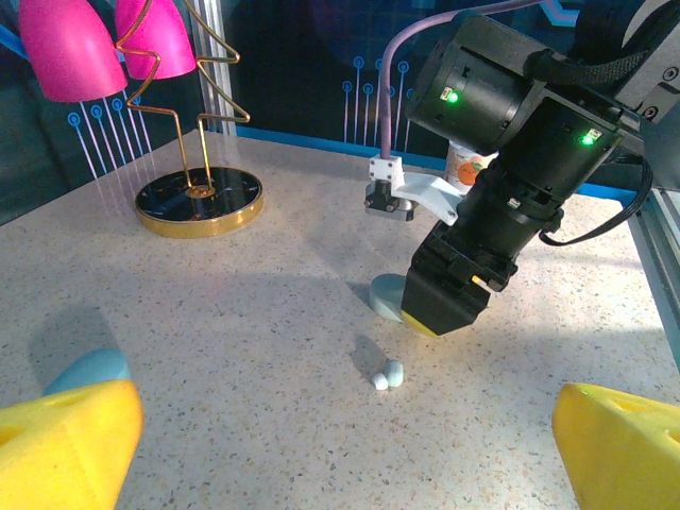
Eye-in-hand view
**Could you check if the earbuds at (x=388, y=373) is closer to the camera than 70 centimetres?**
Yes

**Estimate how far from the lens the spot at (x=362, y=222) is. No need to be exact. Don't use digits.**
Fifty centimetres

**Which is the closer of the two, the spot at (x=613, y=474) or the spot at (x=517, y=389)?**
The spot at (x=613, y=474)

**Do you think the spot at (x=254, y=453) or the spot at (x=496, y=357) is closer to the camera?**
The spot at (x=254, y=453)

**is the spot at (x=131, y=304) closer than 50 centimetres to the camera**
Yes

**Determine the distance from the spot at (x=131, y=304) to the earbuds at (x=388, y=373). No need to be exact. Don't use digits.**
Twenty-five centimetres

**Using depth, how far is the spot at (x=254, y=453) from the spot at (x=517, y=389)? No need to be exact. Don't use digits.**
Twenty centimetres

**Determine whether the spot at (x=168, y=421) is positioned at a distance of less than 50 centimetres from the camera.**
Yes

